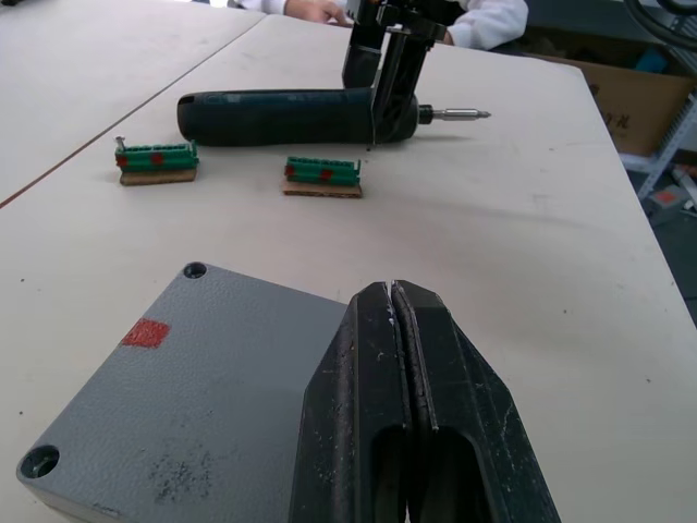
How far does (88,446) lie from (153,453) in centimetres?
1.6

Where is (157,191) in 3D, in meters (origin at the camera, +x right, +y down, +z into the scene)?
(-0.122, -0.045, 0.272)

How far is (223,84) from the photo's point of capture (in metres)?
0.397

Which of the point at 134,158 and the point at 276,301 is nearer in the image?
the point at 276,301

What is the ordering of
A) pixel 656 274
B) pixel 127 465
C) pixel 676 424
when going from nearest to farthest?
pixel 127 465 → pixel 676 424 → pixel 656 274

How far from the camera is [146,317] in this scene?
0.135 metres

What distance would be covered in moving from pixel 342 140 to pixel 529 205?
144mm

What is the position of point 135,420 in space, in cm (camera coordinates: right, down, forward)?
(-5.6, 4.2, 11.2)

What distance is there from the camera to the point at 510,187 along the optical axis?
1.014ft

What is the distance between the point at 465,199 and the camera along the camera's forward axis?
0.292 meters

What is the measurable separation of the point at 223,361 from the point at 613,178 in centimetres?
33.5

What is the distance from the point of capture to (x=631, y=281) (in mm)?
249

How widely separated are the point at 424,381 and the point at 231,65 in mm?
445

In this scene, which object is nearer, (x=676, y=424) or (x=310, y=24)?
(x=676, y=424)

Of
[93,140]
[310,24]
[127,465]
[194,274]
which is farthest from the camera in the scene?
[310,24]

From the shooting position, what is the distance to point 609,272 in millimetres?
252

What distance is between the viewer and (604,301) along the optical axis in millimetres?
235

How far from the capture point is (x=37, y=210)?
0.815ft

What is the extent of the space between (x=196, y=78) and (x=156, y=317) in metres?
0.337

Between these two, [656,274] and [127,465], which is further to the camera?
[656,274]

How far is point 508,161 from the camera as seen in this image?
33.5cm

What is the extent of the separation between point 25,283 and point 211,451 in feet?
0.539

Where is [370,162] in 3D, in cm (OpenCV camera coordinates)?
(1.6, -7.2, 31.5)
